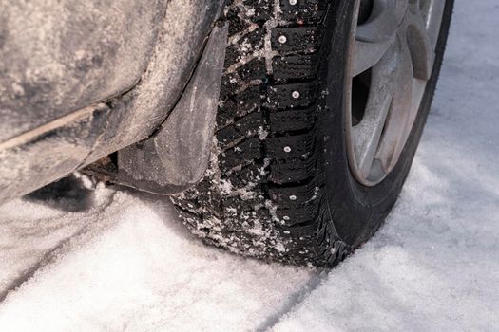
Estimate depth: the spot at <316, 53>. 89.4 cm
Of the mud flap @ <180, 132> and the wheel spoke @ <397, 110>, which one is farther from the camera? the wheel spoke
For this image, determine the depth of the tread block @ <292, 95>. 90.6 cm
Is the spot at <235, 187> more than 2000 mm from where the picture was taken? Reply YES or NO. NO
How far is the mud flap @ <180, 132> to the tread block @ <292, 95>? 10.2 cm
